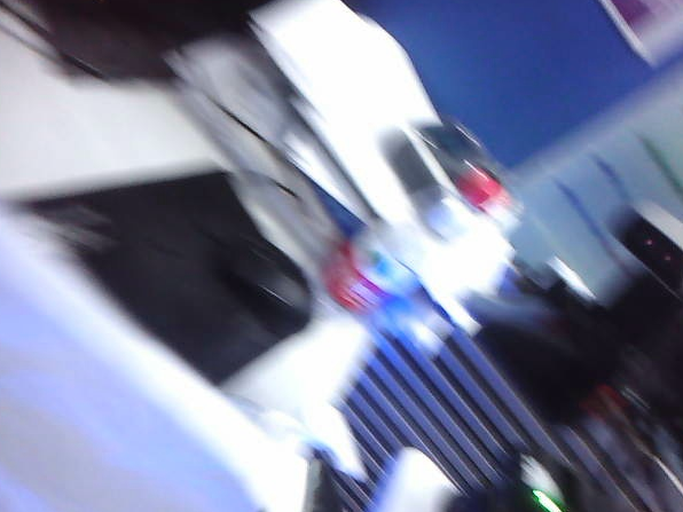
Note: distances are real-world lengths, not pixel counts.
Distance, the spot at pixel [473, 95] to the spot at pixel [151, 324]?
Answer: about 19.9 in
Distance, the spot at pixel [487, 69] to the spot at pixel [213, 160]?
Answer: about 14.6 in
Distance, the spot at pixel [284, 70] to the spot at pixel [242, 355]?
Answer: about 10.8 in
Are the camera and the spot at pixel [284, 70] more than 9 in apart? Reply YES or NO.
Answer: YES
